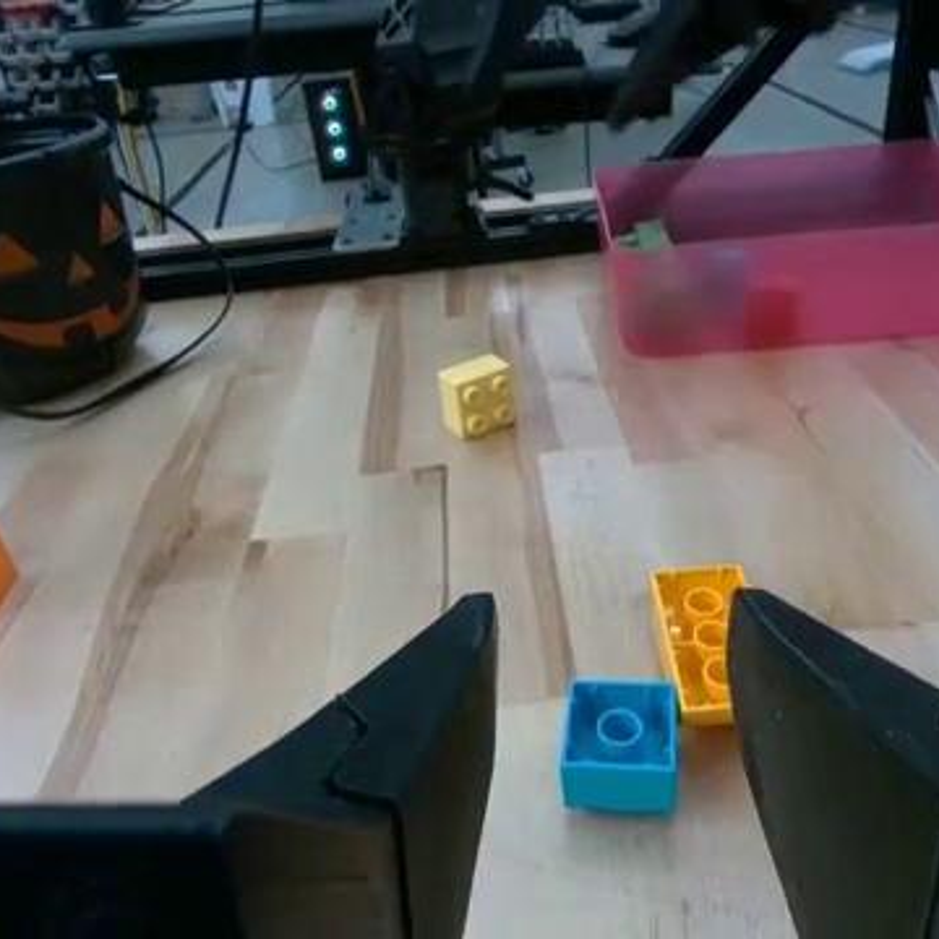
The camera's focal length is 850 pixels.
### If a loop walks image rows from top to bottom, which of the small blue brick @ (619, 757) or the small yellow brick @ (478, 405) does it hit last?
the small blue brick

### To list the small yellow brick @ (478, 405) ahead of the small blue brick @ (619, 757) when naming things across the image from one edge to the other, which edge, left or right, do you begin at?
left

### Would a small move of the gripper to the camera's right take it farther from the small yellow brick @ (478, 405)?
yes

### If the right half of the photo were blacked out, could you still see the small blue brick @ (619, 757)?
no

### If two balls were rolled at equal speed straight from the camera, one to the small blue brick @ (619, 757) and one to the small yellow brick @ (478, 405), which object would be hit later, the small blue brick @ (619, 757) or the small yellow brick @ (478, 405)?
the small yellow brick

